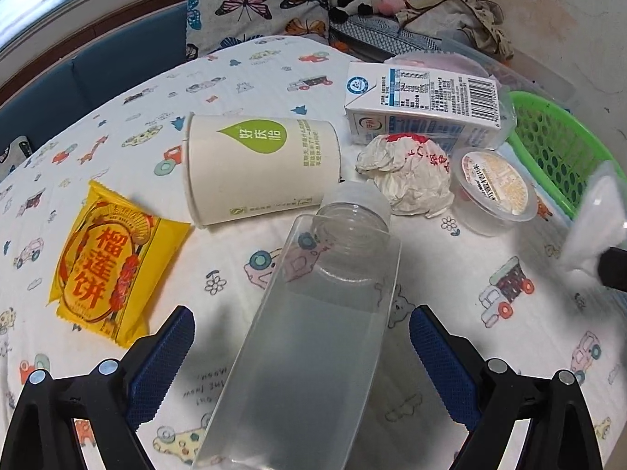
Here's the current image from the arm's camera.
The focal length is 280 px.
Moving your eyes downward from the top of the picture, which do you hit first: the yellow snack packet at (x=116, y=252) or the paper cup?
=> the paper cup
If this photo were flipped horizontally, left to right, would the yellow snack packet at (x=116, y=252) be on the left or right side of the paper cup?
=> right
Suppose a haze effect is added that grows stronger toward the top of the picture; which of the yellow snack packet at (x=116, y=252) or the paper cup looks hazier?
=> the paper cup
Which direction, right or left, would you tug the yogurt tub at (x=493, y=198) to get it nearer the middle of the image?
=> left
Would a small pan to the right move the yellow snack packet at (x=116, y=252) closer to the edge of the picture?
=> yes
